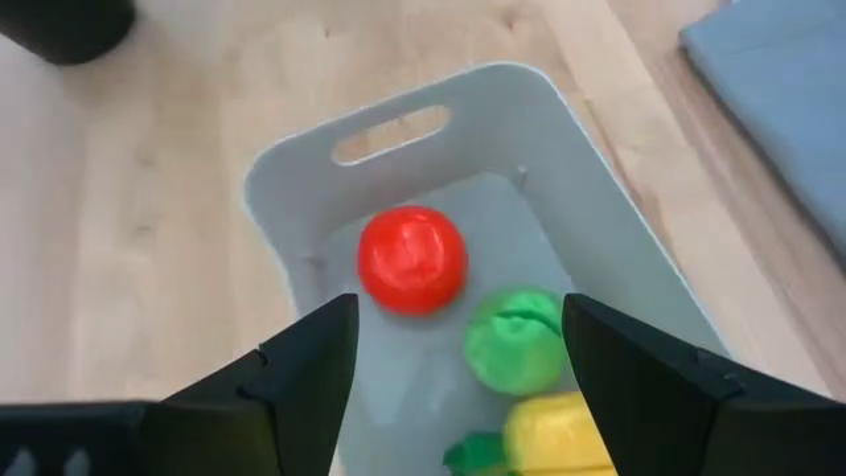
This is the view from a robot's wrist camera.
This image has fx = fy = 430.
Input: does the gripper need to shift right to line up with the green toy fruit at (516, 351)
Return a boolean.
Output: true
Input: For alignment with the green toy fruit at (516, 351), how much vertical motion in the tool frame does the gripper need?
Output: 1.6 inches down
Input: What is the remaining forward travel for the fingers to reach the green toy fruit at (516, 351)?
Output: 1.8 inches
